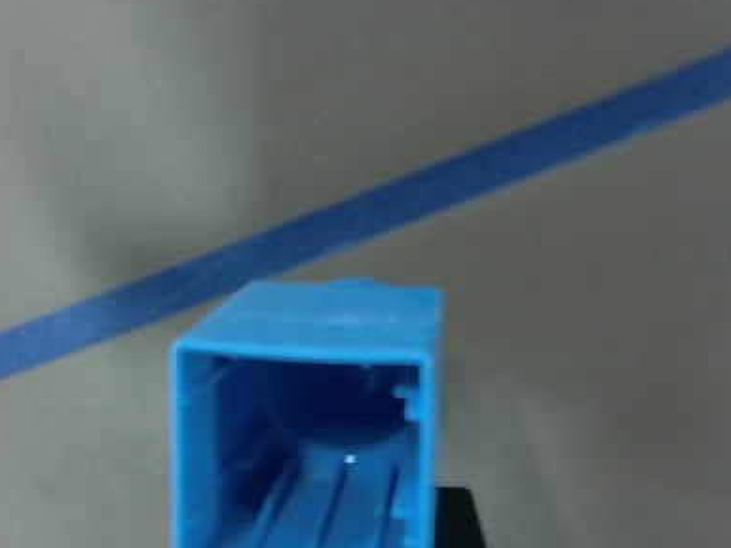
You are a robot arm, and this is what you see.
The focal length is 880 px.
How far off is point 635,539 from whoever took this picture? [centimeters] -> That's 21.8 centimeters.
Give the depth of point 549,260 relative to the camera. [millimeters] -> The depth is 198 millimeters.
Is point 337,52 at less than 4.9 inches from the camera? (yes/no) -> no
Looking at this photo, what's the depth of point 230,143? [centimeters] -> Roughly 18.8 centimeters.
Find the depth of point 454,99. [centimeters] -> 18.7 centimeters, roughly.
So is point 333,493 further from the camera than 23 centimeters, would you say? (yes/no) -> no
